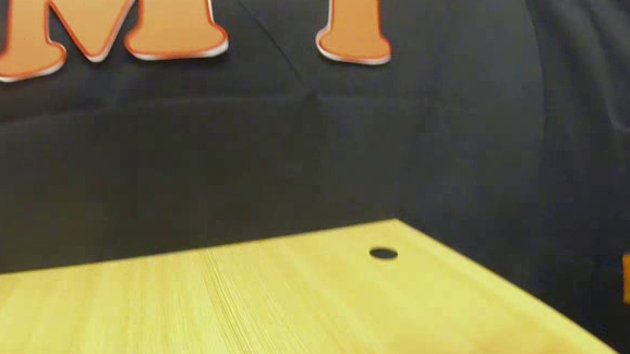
**Could you estimate how much farther the spot at pixel (440, 109) is from the camera than the spot at pixel (186, 324)? A rough figure will do.**
35 cm

**So how far is the spot at pixel (341, 177) from the wooden table near (237, 316)? A rough figure will do.**
38 cm

**What's the camera's distance to the wooden table near (237, 316)? A rough figure will do.**
42 cm

